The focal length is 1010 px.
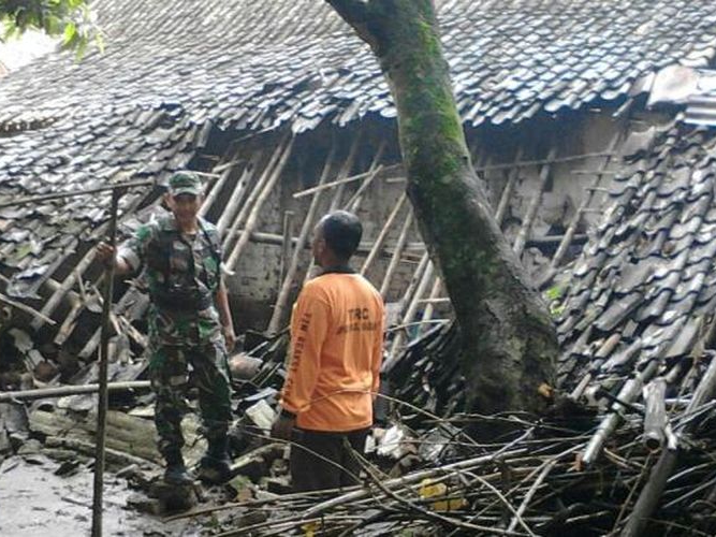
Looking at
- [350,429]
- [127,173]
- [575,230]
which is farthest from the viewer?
[127,173]

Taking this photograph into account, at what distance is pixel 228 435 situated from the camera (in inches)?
234

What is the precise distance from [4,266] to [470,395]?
5.42 meters

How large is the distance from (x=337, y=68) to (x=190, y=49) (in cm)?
370

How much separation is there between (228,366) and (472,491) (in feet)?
8.77

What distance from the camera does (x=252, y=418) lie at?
21.5 feet

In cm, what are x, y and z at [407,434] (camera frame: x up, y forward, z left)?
(-100, 610, -30)

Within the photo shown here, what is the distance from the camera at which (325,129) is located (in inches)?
377

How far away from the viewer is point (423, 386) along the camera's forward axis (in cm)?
657

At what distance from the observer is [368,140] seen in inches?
370

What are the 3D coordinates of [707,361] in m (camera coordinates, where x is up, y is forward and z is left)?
(-0.49, 5.35, -1.85)

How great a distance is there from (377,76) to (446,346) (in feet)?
12.9

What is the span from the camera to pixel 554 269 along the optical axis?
7526mm

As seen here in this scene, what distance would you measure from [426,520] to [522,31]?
7795 mm

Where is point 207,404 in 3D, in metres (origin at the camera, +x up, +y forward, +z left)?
(-0.76, 5.68, 0.84)

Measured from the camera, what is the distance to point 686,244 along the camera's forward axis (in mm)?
6562

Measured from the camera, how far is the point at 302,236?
9.30m

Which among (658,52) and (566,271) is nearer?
(566,271)

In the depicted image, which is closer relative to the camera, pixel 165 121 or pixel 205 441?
pixel 205 441

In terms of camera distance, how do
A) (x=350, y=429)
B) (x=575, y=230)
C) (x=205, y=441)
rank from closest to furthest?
(x=350, y=429) < (x=205, y=441) < (x=575, y=230)

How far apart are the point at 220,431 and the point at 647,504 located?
330 centimetres

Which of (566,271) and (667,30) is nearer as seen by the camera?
(566,271)

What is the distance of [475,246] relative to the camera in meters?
4.96
